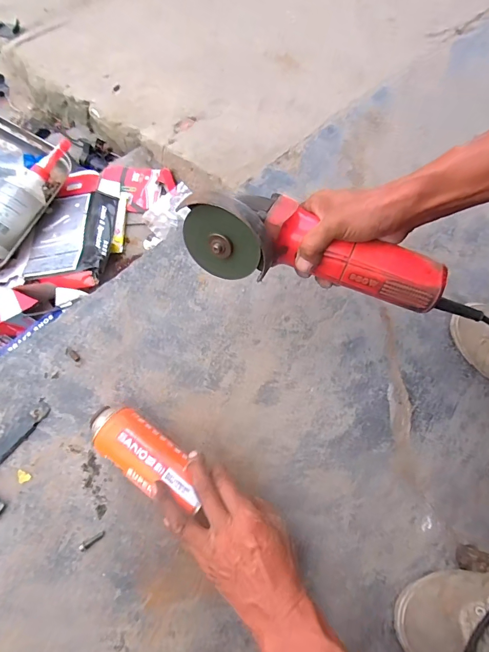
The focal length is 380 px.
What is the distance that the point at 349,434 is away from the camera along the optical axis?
49.2cm

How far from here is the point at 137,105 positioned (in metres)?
0.885

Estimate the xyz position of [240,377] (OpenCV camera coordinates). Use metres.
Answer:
(-0.005, 0.071, 0.518)

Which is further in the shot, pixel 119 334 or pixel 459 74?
pixel 459 74

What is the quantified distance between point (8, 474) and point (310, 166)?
0.647 m

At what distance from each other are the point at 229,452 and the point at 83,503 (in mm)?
184

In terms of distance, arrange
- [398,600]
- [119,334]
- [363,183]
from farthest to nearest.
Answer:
[363,183] → [119,334] → [398,600]

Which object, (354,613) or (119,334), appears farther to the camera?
(119,334)

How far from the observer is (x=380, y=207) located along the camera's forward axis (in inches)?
14.60

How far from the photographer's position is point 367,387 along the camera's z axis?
0.518 meters

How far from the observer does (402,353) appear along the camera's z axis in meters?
0.539

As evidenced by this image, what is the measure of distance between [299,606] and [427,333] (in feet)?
1.280

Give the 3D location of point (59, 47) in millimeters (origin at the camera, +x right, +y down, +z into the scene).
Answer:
(-571, -859, 1170)

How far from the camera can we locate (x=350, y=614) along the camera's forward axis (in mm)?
422

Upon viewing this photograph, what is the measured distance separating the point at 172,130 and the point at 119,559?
29.58 inches

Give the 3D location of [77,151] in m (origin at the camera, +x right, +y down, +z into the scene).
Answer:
(-0.419, -0.435, 0.947)

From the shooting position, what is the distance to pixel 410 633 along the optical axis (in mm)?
398

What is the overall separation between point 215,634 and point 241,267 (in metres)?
0.401

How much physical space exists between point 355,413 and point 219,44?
99.8cm

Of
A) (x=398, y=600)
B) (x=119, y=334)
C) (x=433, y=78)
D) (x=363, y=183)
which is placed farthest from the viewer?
(x=433, y=78)

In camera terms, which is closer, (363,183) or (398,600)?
(398,600)

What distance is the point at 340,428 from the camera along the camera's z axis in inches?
19.49

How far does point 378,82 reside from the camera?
0.778m
